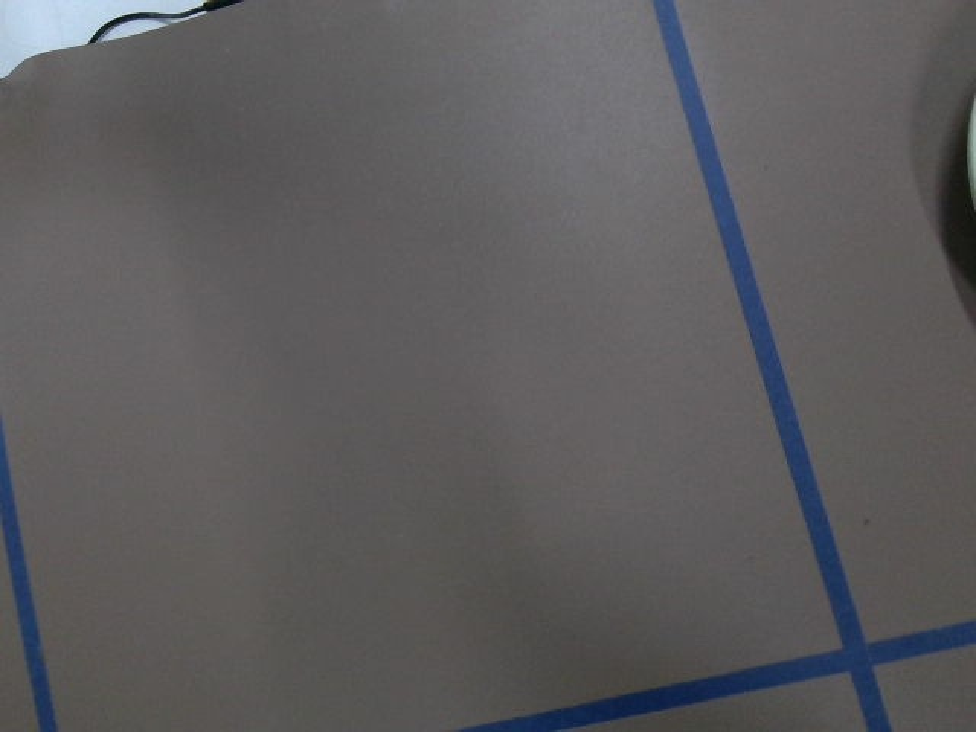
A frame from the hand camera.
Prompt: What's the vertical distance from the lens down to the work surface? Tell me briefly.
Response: The camera is at 34.9 cm.

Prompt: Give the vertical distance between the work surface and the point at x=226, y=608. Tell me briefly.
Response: Its height is 0.0 cm.

